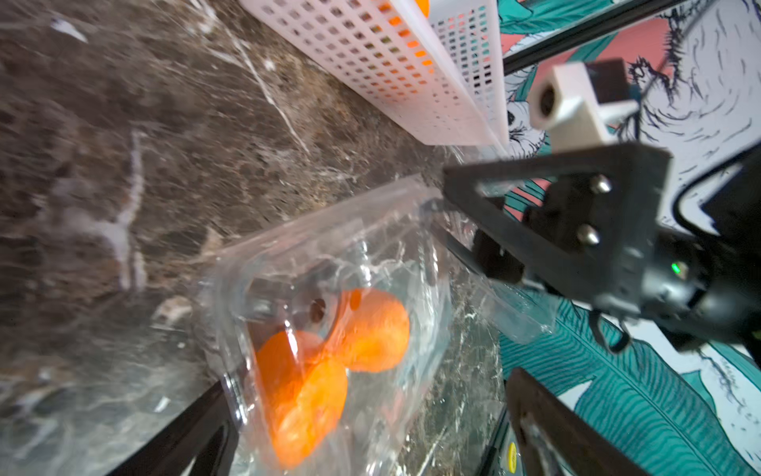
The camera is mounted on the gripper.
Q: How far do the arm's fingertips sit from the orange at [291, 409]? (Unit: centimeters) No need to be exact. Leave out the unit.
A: 5
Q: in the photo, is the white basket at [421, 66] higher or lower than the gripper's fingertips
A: higher
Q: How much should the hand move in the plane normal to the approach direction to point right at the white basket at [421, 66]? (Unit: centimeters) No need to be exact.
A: 3 right, 10 up
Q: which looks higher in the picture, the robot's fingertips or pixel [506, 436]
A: the robot's fingertips
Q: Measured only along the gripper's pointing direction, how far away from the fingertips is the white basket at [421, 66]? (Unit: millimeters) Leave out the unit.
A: 162
